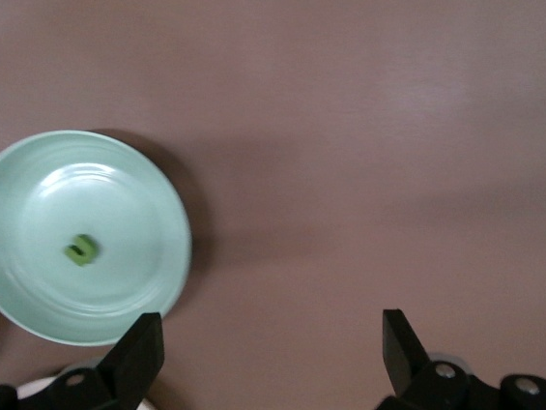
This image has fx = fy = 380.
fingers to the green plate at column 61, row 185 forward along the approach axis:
189 millimeters
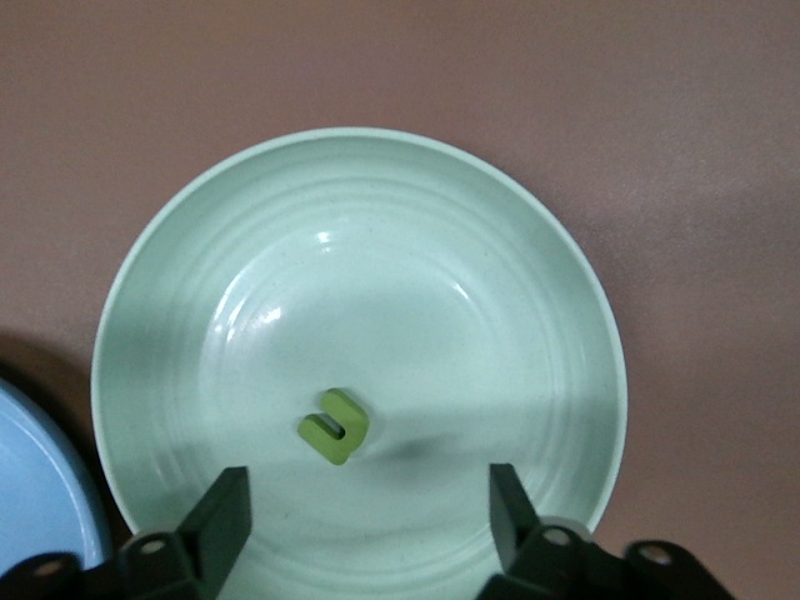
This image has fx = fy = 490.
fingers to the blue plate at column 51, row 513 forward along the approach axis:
44 millimeters
